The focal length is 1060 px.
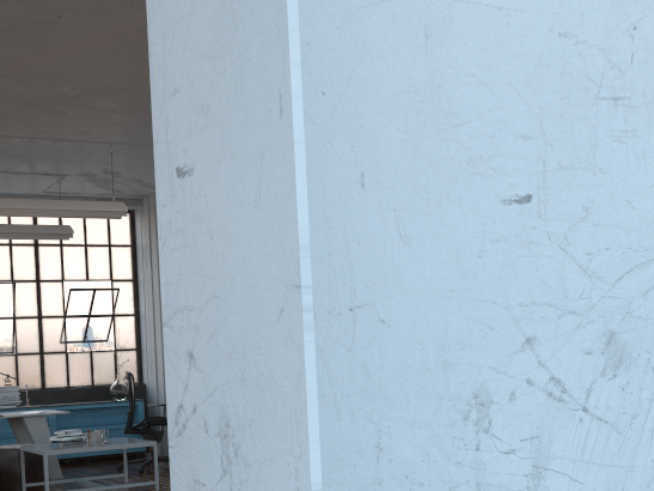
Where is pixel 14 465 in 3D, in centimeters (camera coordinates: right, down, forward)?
(-294, 207, 1007)

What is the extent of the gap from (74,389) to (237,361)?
12889 millimetres

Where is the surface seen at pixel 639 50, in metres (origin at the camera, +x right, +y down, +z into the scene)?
(0.46, -0.29, 1.58)

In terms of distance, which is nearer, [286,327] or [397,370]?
[286,327]

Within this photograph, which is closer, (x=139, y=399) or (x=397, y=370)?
(x=397, y=370)

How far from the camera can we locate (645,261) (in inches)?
60.7

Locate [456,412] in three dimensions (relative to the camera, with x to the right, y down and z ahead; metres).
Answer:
(0.17, 0.22, 1.36)

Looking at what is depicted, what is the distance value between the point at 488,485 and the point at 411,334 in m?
0.23

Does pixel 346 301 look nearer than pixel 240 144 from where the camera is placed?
No

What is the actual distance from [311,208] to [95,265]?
12.9 m

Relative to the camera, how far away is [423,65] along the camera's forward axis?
55.0 inches

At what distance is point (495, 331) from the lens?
1404 millimetres

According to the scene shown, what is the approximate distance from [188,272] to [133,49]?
655 centimetres

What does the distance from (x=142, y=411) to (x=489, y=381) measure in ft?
40.0

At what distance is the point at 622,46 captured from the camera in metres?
1.56

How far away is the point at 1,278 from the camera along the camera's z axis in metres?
13.3

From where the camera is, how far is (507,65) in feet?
4.79

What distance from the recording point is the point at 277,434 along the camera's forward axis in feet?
3.05

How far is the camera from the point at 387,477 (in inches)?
51.3

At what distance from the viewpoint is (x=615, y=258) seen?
1.51 meters

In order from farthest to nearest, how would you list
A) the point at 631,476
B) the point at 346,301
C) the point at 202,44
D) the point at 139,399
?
the point at 139,399
the point at 631,476
the point at 346,301
the point at 202,44

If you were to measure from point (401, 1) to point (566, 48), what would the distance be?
272 millimetres

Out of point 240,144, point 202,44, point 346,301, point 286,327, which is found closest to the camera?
point 286,327
